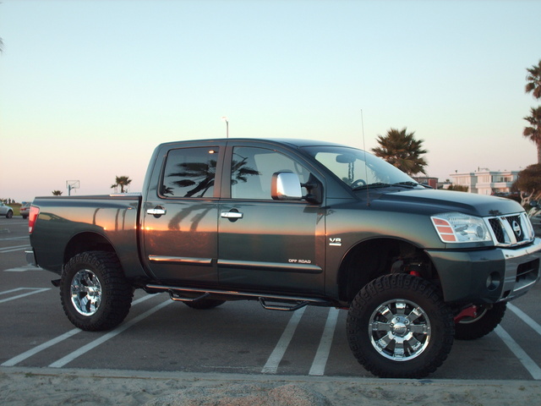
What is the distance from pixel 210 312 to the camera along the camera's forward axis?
8203 mm

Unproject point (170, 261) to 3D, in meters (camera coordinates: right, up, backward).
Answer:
(-0.98, -0.58, -6.41)

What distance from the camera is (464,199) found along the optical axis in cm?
542

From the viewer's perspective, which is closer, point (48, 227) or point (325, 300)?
point (325, 300)

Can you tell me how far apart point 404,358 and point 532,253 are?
1.45 metres

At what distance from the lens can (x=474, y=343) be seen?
6465mm

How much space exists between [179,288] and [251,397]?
2.93 meters

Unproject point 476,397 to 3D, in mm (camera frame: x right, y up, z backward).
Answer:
(1276, -1208, -4043)

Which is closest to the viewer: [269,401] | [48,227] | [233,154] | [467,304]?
[269,401]

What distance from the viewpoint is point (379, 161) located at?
6.72 meters

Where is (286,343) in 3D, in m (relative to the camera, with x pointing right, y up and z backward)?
(0.16, -1.40, -6.48)

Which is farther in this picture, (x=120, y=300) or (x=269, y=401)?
(x=120, y=300)

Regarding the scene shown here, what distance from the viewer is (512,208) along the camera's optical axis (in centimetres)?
567

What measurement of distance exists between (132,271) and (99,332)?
0.82 metres

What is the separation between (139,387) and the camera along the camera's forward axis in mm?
4359

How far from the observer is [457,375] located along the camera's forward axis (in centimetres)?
538

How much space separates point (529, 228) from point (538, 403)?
2247 mm

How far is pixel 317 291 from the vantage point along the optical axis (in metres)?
5.69

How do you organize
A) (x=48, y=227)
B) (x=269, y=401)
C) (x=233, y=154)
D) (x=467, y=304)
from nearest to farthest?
(x=269, y=401)
(x=467, y=304)
(x=233, y=154)
(x=48, y=227)

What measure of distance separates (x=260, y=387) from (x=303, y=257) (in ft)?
5.92

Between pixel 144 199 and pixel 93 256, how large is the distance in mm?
874

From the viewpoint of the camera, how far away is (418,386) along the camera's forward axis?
4289 mm

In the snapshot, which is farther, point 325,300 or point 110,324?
point 110,324
